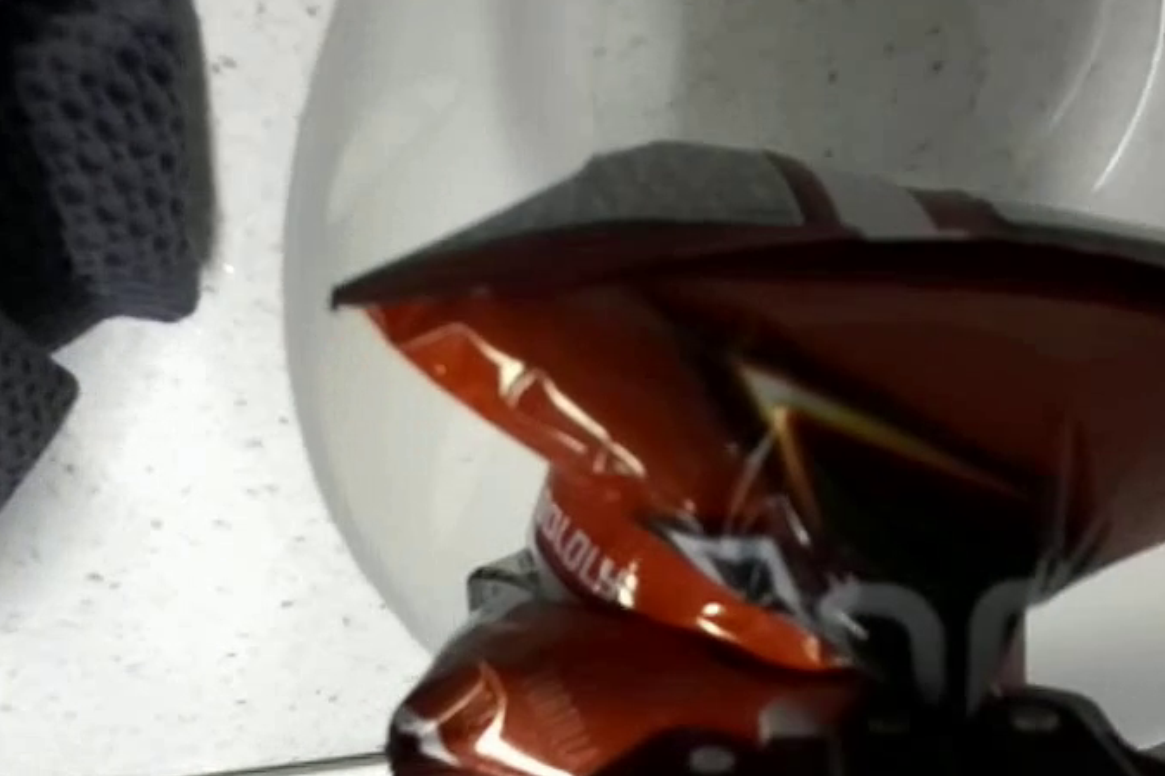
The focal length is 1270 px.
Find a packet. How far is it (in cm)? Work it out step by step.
Position in the image: (882, 400)
Edge pixels: (860, 179), (961, 707)
Apparent span = √((961 − 860)² + (707 − 179)²) = 538 px
Real span ≈ 5.8 cm
Depth = focal length × real span ÷ apparent span = 1270 × 5.8 ÷ 538 = 13.7 cm
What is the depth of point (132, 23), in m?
0.182
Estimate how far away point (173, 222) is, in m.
0.204
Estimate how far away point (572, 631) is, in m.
0.154
